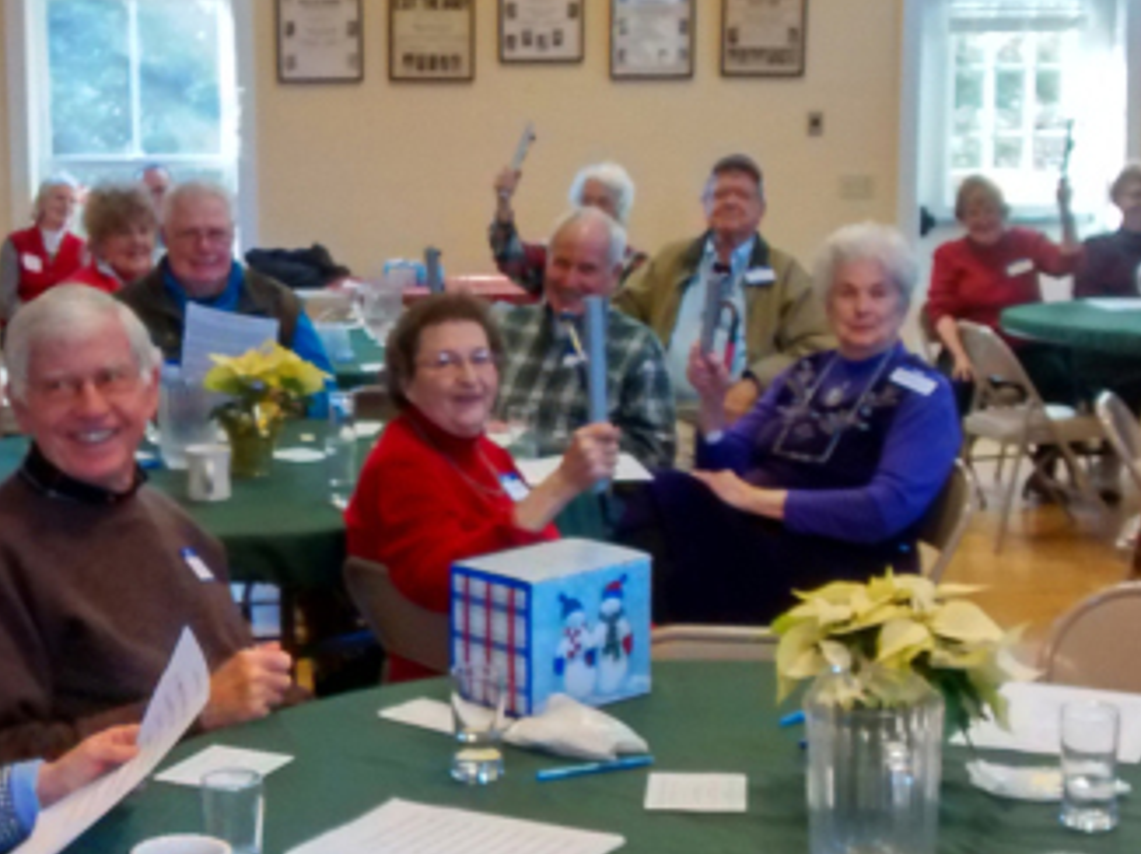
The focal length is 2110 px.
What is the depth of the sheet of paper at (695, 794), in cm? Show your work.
Opposite edges: (645, 792), (747, 793)
Physical span ≈ 11.4 cm
Apparent span = √((747 - 645)² + (793 - 792)²) = 102 px
Distance from the camera = focal length · physical span / apparent span = 2110 · 11.4 / 102 = 235.8 cm
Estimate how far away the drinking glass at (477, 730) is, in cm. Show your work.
Opposite edges: (477, 661), (477, 785)
Physical span ≈ 14.5 cm
Apparent span = 785 - 661 = 124 px
Distance from the camera = focal length · physical span / apparent span = 2110 · 14.5 / 124 = 246.7 cm
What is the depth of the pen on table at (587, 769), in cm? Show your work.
Opposite edges: (535, 775), (653, 758)
Physical span ≈ 13.8 cm
Apparent span = √((653 - 535)² + (775 - 758)²) = 119 px
Distance from the camera = focal length · physical span / apparent span = 2110 · 13.8 / 119 = 244.7 cm
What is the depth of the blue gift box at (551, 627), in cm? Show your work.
Opposite edges: (450, 627), (652, 627)
Physical span ≈ 25.4 cm
Apparent span = 652 - 450 = 202 px
Distance from the camera = focal length · physical span / apparent span = 2110 · 25.4 / 202 = 265.3 cm
